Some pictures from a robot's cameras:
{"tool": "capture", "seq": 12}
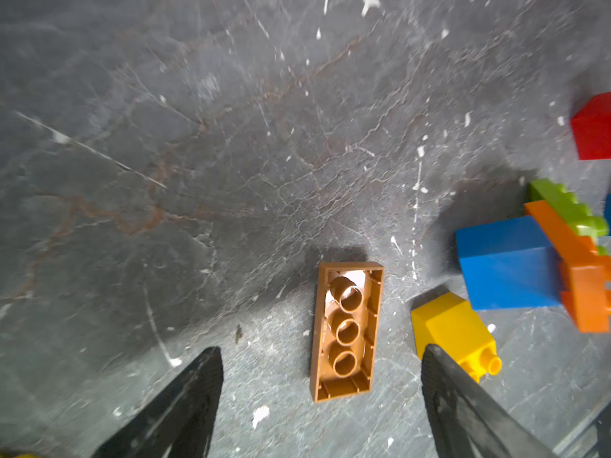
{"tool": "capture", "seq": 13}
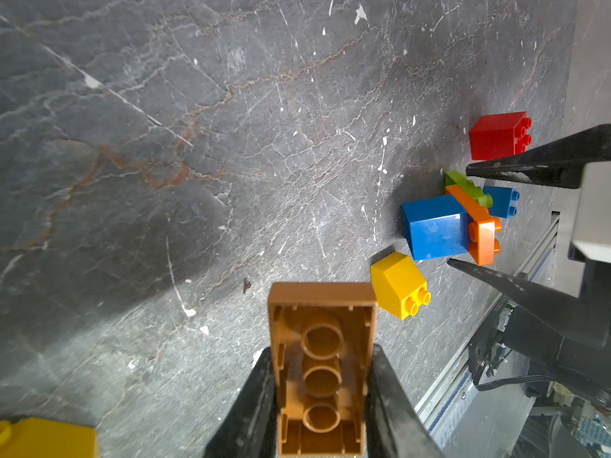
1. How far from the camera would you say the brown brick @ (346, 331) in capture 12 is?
Roughly 0.129 m
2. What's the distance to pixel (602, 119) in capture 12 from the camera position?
Roughly 0.149 m
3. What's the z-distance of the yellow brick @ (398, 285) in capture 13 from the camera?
Roughly 0.182 m
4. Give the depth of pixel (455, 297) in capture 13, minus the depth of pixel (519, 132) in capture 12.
0.141 m
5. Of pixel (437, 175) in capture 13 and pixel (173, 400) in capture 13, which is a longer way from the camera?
Pixel (437, 175) in capture 13
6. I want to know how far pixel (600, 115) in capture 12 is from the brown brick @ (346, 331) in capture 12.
Roughly 0.203 m
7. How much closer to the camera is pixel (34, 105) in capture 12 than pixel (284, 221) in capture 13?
0.055 m
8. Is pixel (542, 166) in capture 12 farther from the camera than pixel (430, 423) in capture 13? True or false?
False
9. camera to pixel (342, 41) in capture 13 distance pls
Roughly 0.141 m
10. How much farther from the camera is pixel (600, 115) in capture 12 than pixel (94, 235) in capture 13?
0.049 m
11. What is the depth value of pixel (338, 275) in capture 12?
Roughly 0.124 m
